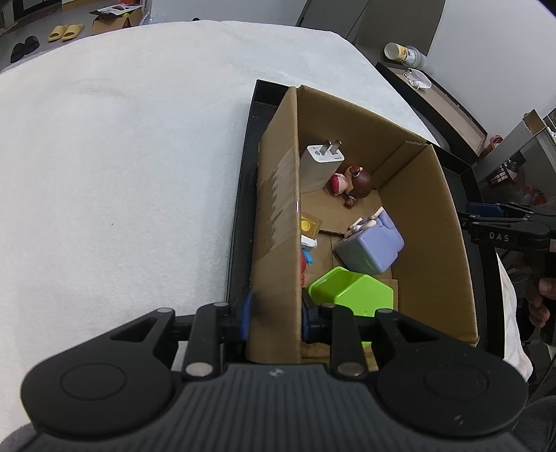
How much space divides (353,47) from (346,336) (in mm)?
702

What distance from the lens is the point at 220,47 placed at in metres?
0.361

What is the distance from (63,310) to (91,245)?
0.205 feet

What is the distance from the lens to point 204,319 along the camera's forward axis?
0.088 meters

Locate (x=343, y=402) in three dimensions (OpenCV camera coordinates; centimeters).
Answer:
(1.5, 3.8, 4.7)

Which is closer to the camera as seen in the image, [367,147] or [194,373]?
[194,373]

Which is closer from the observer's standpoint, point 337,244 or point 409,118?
point 337,244

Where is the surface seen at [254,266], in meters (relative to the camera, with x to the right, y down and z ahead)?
(-0.015, 0.026, 0.187)

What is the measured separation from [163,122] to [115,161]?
0.074 meters

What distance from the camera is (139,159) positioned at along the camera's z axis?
0.754ft

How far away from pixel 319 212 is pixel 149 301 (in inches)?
6.93

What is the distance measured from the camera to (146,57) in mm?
303

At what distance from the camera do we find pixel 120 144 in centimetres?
23.0

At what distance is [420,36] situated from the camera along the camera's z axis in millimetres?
649

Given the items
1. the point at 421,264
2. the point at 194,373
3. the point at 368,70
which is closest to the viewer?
the point at 194,373

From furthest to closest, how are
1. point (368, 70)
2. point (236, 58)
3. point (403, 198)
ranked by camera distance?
1. point (368, 70)
2. point (236, 58)
3. point (403, 198)

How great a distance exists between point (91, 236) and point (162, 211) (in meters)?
0.071

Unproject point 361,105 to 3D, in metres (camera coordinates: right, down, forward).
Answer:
(0.152, -0.222, 0.399)

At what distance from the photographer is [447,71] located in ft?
2.303

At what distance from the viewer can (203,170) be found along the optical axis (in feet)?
0.807

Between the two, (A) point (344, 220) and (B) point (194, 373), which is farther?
(A) point (344, 220)

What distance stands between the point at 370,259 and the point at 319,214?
0.073m

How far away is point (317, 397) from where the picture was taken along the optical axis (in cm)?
4.9
